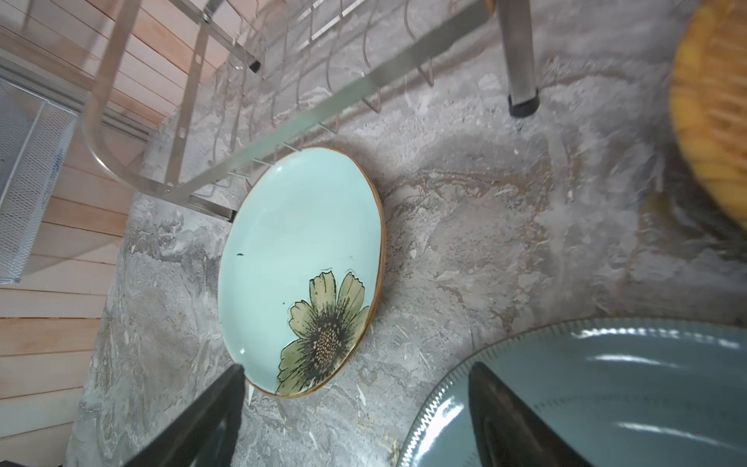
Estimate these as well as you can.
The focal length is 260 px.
Does the plate at <302, 261> lie on the left-hand or right-hand side of the gripper? Answer in a sentence.
The plate at <302, 261> is positioned to the gripper's left.
In the wrist view, how should the gripper be shifted to sit in line with the dish rack at <294, 37>? Answer in a sentence.
The end effector points straight at the dish rack at <294, 37> after shifting 9.1 cm left and 14.8 cm up.
How far forward along the gripper's pointing direction does the plate at <302, 261> sit relative to the gripper's fingertips? Answer in a sentence.
The approach depth from the fingertips to the plate at <302, 261> is about 14.6 cm.
Approach-axis distance from fingertips to the dish rack at <294, 37>, please. Answer in a sentence.
Along the tool axis, the dish rack at <294, 37> sits beyond the tool tip by 36.6 cm.
